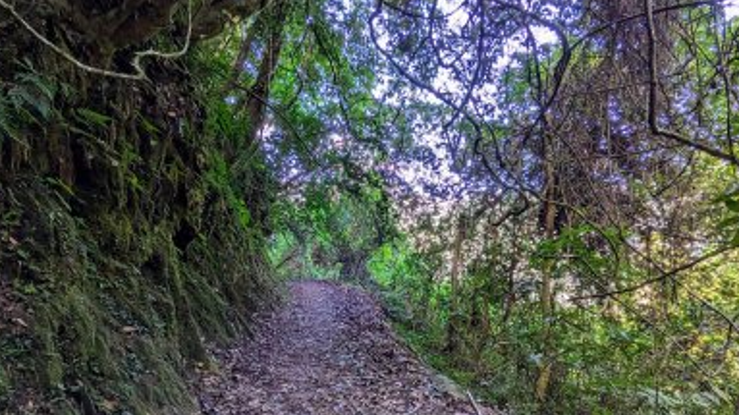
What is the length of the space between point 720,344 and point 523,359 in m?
2.62

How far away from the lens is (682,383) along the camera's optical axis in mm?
4465

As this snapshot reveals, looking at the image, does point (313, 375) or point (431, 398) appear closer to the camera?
point (431, 398)

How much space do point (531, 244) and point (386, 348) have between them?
2.79 m

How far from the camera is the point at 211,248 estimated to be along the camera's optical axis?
804cm

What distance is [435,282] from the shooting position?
12.7 metres

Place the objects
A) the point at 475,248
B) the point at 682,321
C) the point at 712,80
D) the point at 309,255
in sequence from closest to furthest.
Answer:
1. the point at 712,80
2. the point at 682,321
3. the point at 475,248
4. the point at 309,255

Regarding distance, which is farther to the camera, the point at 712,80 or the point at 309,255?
the point at 309,255

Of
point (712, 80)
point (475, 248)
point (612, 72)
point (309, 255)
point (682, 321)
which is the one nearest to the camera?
point (712, 80)

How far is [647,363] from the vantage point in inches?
181

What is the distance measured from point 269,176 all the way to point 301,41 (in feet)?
12.1

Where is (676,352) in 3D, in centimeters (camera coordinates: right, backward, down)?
(275, -450, 131)

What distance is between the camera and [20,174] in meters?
4.29

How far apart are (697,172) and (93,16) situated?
6.40 m

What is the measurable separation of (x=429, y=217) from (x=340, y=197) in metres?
3.42

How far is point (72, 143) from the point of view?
16.2 ft

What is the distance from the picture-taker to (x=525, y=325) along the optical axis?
6.96 m

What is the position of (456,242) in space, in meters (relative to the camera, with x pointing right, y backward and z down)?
(1.77, -10.38, 0.73)

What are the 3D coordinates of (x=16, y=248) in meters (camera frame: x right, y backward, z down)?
(-2.74, -3.93, 0.32)

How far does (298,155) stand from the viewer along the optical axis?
1191 centimetres

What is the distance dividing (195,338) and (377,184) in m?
5.27

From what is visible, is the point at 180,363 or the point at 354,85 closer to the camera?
the point at 180,363

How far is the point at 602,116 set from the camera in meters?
5.99
